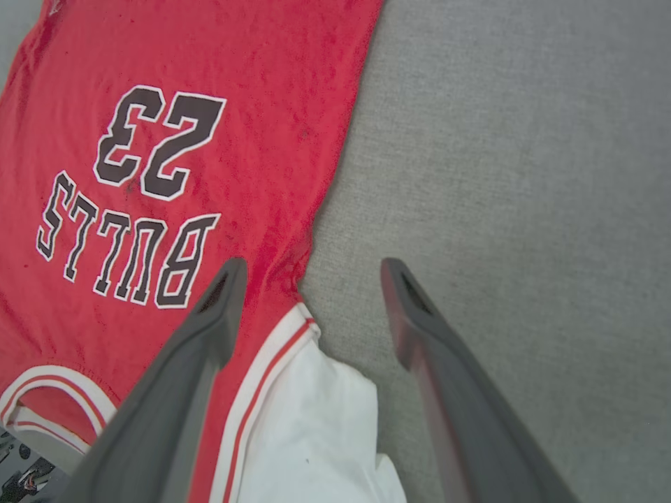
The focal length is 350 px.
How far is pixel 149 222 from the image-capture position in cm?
23.0

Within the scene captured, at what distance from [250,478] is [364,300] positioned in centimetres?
12.6

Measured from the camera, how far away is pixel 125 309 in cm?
22.4

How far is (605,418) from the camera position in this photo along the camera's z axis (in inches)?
6.97

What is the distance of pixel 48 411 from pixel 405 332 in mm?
295

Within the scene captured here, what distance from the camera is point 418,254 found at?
200 mm

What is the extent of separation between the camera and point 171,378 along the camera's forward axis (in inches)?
2.59

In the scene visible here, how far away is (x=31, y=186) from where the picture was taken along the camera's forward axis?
25.8 cm

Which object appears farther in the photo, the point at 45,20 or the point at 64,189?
the point at 45,20

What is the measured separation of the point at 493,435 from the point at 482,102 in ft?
0.659

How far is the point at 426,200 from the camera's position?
20.4 centimetres

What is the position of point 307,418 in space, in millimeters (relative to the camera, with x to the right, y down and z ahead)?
(-16, 92, 186)

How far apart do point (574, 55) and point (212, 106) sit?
9.26 inches

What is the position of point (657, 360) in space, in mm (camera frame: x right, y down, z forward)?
(163, 55, 177)

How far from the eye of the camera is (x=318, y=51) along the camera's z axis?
0.759 ft

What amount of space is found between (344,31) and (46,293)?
0.296m

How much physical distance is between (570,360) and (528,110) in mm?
141

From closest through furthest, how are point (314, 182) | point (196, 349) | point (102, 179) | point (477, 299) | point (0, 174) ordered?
point (196, 349) → point (477, 299) → point (314, 182) → point (102, 179) → point (0, 174)

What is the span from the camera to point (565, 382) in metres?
0.182

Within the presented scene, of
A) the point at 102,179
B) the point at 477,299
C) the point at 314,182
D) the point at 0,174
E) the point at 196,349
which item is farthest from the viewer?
the point at 0,174

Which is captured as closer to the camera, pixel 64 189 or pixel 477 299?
pixel 477 299

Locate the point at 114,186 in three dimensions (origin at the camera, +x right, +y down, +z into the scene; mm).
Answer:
(-167, -49, 240)

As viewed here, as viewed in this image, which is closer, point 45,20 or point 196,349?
point 196,349
